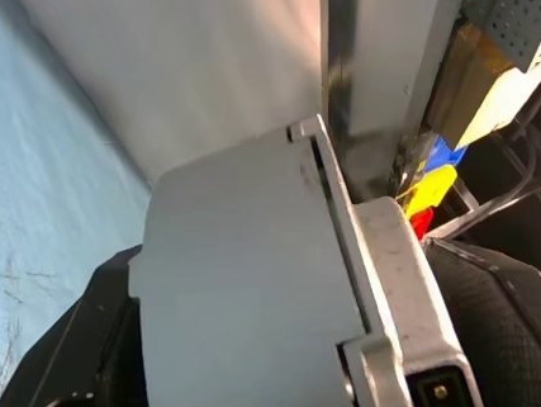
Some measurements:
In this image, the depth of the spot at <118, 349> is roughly 0.066 meters.
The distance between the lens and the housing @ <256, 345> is 0.064 meters.
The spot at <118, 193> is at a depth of 0.591 meters.
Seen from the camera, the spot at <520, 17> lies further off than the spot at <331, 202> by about 0.432 meters.
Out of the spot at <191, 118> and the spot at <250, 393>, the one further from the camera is the spot at <191, 118>.
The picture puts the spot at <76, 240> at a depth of 0.371 meters.
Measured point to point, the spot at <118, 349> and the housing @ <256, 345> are 0.019 meters apart.
